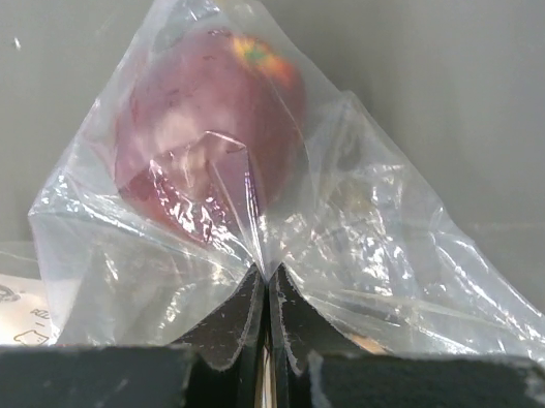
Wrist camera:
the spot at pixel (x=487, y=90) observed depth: 17 cm
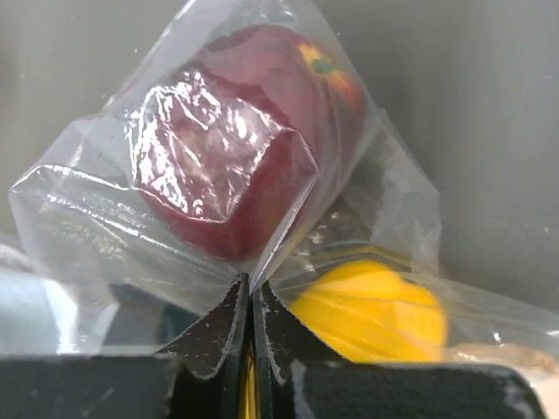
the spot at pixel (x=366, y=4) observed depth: 17 cm
